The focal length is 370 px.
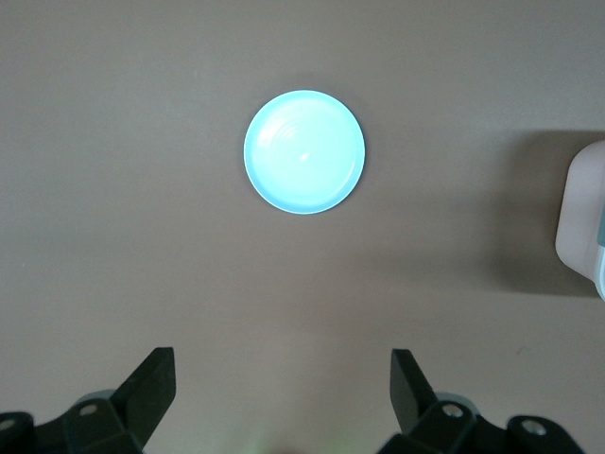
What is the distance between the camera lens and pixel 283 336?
64.1cm

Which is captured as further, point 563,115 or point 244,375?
point 244,375

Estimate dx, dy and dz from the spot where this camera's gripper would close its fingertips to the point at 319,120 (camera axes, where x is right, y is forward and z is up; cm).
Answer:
(3.2, 39.2, 23.0)

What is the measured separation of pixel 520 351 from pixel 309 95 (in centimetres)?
54.5

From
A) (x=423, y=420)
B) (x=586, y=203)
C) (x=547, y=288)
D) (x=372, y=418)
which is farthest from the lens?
(x=372, y=418)

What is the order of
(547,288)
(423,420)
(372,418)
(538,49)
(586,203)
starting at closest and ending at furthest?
1. (423,420)
2. (586,203)
3. (538,49)
4. (547,288)
5. (372,418)

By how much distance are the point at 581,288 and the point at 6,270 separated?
99.0 centimetres

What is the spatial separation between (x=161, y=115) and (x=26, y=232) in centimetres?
32.5

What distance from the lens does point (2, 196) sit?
2.064ft

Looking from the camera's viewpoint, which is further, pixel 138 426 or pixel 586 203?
pixel 586 203

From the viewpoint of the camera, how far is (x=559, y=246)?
555 millimetres

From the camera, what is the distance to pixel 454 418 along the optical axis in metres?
0.101

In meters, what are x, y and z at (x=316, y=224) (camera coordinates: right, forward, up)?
(0.017, 0.598, 0.010)

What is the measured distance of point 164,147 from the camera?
0.590m

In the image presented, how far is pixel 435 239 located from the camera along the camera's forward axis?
58.8 cm

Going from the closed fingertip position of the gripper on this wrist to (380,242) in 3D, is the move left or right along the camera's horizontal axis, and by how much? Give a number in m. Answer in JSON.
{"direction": "right", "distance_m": 0.132}

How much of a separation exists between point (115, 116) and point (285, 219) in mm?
321

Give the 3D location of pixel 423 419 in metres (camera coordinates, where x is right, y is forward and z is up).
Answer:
(0.034, 0.105, -0.055)

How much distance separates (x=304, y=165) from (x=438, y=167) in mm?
206

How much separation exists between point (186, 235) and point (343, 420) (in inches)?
17.21

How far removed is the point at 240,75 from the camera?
1.834 feet

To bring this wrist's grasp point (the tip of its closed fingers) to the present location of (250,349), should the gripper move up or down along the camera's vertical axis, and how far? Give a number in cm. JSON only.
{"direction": "down", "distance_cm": 14.9}

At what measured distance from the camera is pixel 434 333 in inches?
24.39

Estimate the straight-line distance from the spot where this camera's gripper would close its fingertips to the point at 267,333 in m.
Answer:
0.496

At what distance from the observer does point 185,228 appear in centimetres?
61.5

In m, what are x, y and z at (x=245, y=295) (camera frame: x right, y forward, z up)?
(-0.104, 0.631, -0.111)
